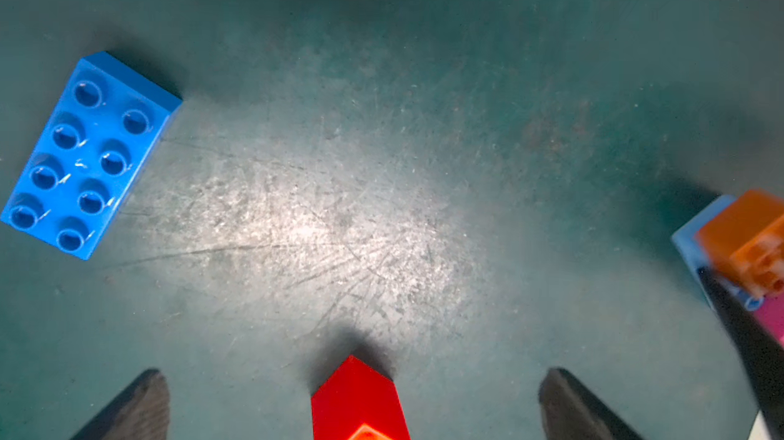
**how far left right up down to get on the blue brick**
Move 3.5 inches left and 1.1 inches up.

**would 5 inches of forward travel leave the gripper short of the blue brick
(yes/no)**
no

